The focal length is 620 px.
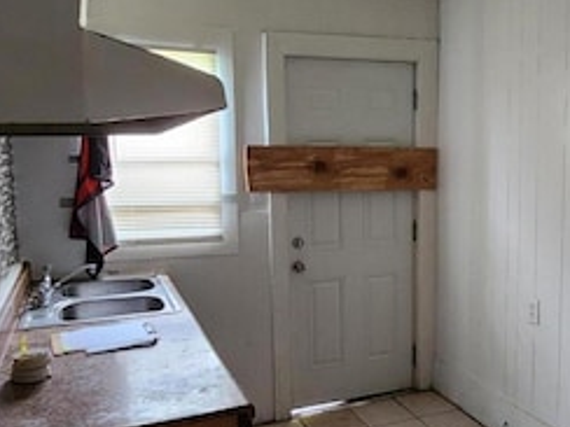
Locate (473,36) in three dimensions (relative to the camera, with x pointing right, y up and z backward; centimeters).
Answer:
(102, 95, -326)

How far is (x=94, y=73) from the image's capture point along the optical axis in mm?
554

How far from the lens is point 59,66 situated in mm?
536

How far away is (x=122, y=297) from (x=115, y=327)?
612 mm

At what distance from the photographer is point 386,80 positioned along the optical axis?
3.55 m

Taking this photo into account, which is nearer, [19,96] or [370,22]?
[19,96]

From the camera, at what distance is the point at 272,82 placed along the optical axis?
3318 millimetres

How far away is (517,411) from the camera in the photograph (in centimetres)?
296

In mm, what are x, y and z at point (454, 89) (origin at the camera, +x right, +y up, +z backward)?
(973, 703, -3447)

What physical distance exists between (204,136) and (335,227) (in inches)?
34.8

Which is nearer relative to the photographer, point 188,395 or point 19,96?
point 19,96

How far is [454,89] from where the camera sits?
3.45 meters

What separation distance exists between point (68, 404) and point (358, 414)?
225cm

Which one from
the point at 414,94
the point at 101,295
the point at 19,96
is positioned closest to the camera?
the point at 19,96

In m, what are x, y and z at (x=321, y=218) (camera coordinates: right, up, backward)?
(0.22, -0.03, -3.51)

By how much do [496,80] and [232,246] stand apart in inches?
64.3

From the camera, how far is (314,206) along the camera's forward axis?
11.5 feet

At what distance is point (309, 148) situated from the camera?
337cm

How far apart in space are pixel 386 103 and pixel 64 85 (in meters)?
3.16

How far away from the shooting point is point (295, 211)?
3.47 meters

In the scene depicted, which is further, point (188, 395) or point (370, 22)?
point (370, 22)

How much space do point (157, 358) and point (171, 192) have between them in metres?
1.54

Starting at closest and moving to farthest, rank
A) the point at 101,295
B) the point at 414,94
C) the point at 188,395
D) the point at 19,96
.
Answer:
the point at 19,96 → the point at 188,395 → the point at 101,295 → the point at 414,94
